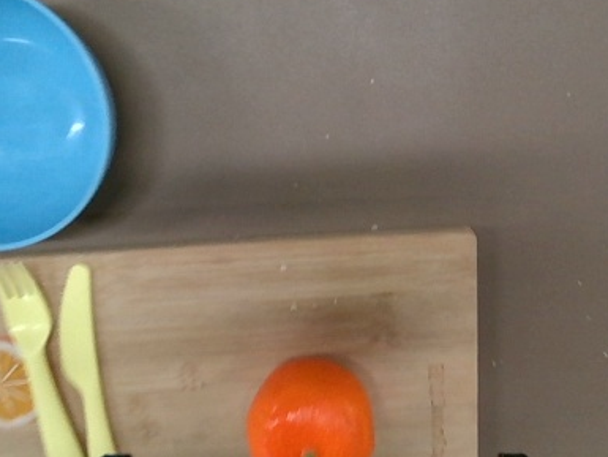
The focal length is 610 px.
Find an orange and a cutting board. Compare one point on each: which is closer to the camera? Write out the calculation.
Orange: pixel (310, 430), depth: about 32.9 cm
Cutting board: pixel (198, 320), depth: about 37.0 cm
Compare the depths: 32.9 < 37.0
Closer to the camera: orange
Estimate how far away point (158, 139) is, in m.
0.356
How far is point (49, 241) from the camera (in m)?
0.369
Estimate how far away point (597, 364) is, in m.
0.399
